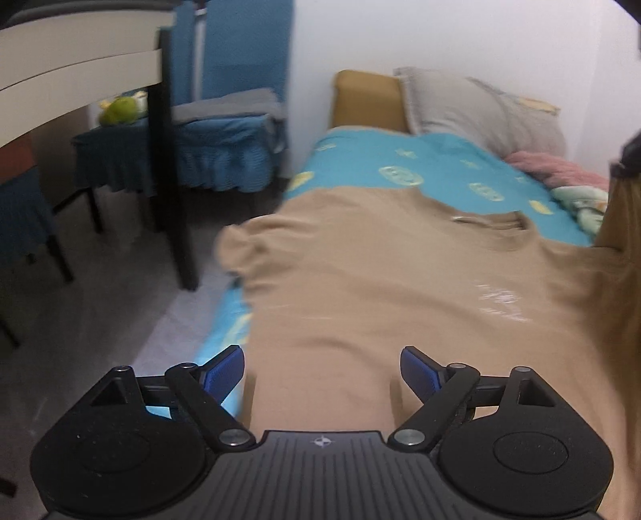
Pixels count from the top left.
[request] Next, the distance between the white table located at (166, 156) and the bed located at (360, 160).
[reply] Just about 42.1 cm.
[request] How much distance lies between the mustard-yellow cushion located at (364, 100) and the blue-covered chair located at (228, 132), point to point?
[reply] Around 45.9 cm.
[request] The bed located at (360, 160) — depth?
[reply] I'd say 59.0 cm.
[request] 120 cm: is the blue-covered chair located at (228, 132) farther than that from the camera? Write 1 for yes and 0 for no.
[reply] 0
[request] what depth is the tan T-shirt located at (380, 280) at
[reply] 27.6 cm.
